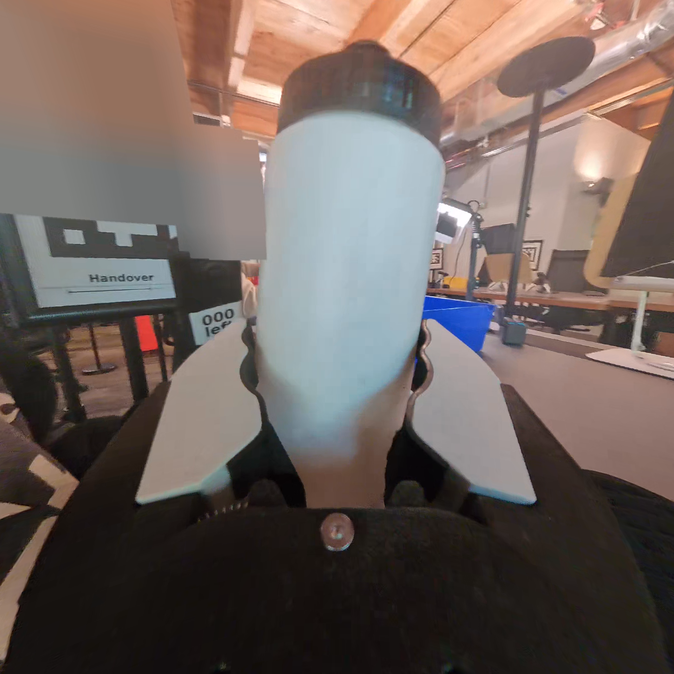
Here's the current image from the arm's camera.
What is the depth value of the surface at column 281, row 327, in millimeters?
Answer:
100 millimeters or so.
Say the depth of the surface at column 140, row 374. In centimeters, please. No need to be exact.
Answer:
It's roughly 51 centimeters from the lens.
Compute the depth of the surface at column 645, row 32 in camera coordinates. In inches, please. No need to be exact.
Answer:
Approximately 86 inches.
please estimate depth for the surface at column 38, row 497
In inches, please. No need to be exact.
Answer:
Around 6 inches.
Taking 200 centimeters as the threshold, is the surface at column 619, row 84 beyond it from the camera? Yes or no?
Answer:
yes
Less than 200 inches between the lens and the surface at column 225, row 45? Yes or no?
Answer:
yes
